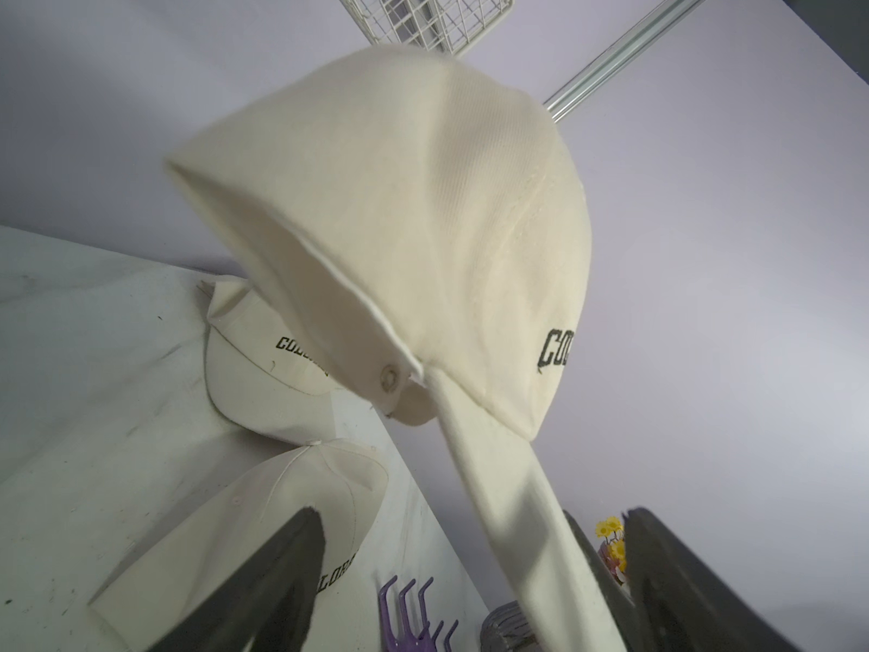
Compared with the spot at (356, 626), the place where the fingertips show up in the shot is higher.
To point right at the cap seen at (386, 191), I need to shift 2.0 cm to the left and 7.6 cm up.
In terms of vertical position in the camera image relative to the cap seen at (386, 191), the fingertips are further down.
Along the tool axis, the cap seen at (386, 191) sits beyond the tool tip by 2.0 cm.
